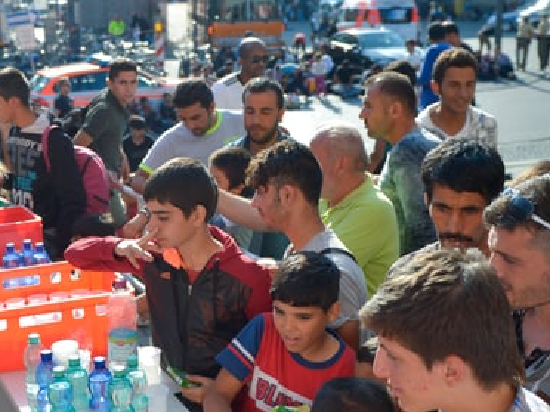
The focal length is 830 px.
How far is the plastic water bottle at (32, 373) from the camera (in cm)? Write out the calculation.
Edge pixels: (37, 333), (31, 411)
True size ≈ 36.8 cm
Size in pixels = √((37 - 31)² + (411 - 333)²) = 78 px
Distance from the camera = focal length · true size / size in pixels = 830 · 36.8 / 78 = 391.6 cm
